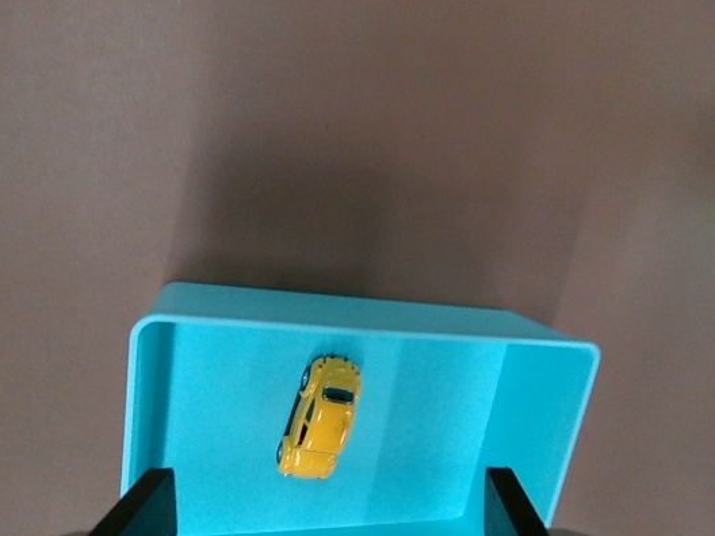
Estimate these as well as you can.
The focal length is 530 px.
Input: What is the distance between the camera and pixel (504, 340)?
Output: 35.5 cm
Input: Guess how far pixel (201, 271) is from the lens.
Output: 38.5 cm
Input: What distance separates pixel (692, 405) from the camera?
Output: 57.9 cm
